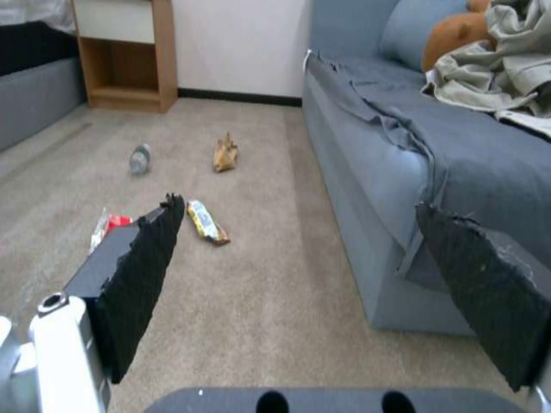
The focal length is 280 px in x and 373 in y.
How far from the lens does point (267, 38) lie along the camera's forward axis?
5.695ft

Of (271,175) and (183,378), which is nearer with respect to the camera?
(183,378)

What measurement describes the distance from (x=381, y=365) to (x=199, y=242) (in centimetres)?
49.3

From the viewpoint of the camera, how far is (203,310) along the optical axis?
1.937 ft

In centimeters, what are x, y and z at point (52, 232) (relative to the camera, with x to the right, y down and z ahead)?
(-59.6, 4.9, 73.8)

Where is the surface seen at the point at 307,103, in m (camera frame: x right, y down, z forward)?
(0.171, -0.429, 1.525)

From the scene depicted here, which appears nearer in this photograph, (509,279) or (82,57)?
(509,279)

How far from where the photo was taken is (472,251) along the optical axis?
0.294ft

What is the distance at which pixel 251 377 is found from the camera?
49.2 centimetres

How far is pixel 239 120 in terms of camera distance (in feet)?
5.194

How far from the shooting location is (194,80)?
181.9cm

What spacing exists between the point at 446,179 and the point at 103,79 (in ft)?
5.933

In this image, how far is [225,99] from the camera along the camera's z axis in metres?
1.880

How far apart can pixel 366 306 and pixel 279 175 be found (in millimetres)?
586

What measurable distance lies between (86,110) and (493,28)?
5.838 feet

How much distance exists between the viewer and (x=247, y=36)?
1.726m

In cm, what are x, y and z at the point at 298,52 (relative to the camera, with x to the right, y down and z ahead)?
(14.1, -74.4, 177.2)

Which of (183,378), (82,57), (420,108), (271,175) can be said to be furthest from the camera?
(82,57)

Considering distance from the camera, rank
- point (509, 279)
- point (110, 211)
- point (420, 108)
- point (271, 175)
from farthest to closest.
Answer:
point (271, 175) > point (110, 211) > point (420, 108) > point (509, 279)

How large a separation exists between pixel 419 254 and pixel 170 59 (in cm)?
165.9

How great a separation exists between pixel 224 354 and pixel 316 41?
1418 mm

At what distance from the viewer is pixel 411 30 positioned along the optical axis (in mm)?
1200

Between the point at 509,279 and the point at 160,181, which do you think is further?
the point at 160,181
